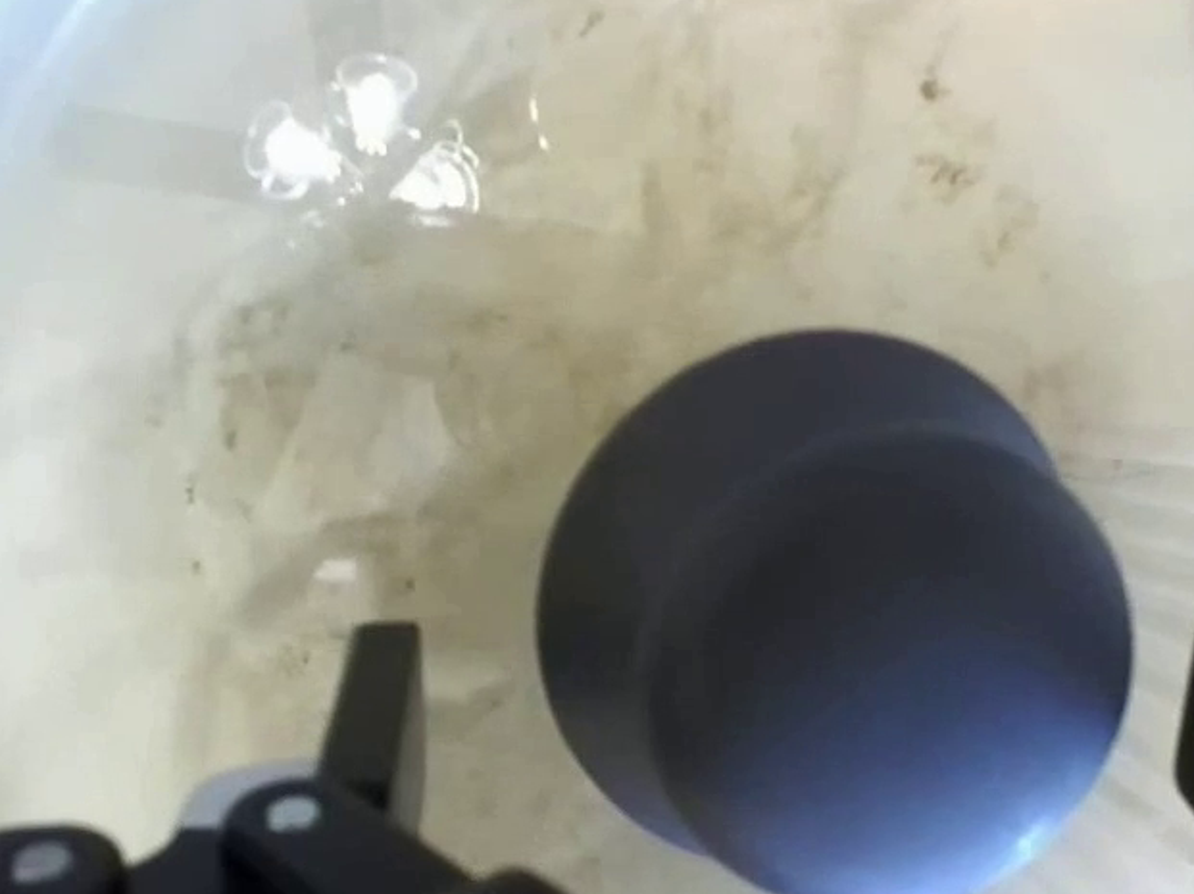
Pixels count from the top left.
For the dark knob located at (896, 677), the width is 6.3 centimeters.
